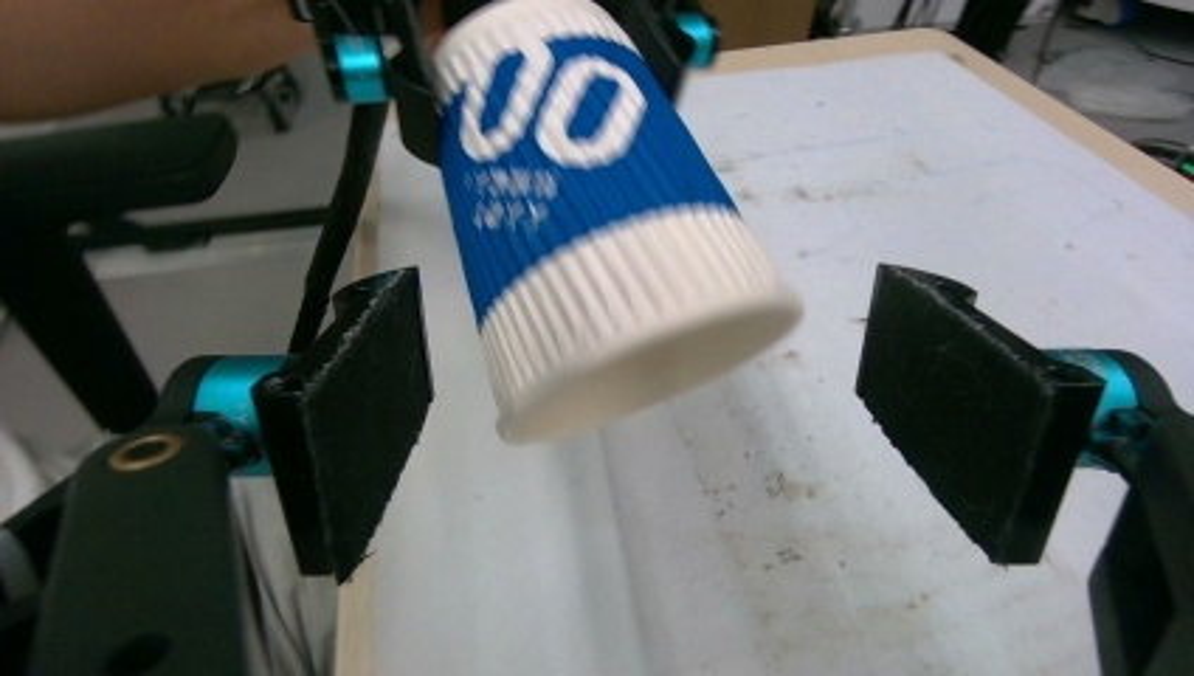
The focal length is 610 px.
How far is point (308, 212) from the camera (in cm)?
159.4
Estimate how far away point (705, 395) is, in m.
0.296
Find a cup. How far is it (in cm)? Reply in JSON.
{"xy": [632, 297], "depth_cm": 10.8}
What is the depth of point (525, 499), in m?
0.262
